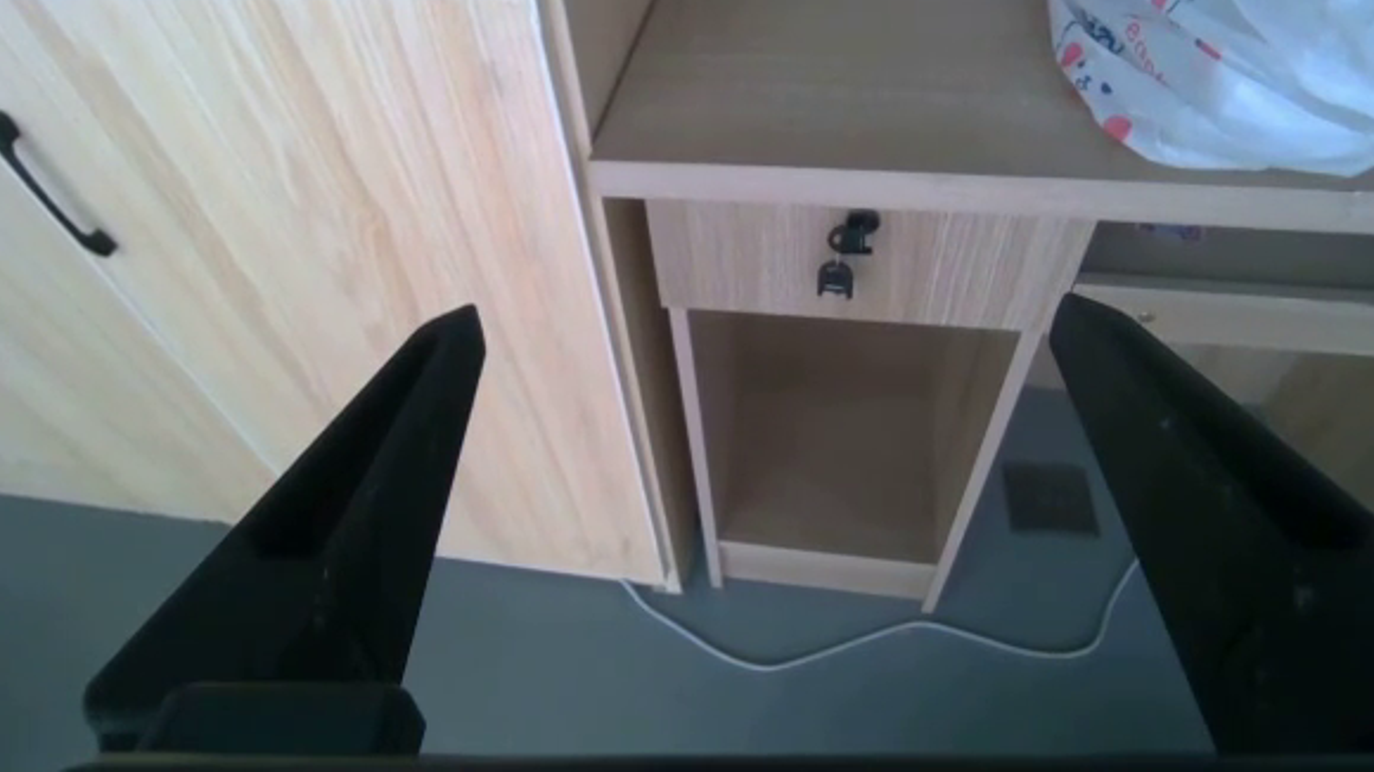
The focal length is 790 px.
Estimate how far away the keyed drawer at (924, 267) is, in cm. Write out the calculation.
Actual size: about 28.0 cm
Opposite edges: (654, 255), (1073, 275)
Size in pixels = sqrt((1073 - 654)^2 + (275 - 255)^2) = 419 px
Distance from the camera = focal length * actual size / size in pixels = 790 * 28.0 / 419 = 52.8 cm
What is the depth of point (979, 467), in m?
0.717
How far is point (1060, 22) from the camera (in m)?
0.503
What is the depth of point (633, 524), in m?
0.828
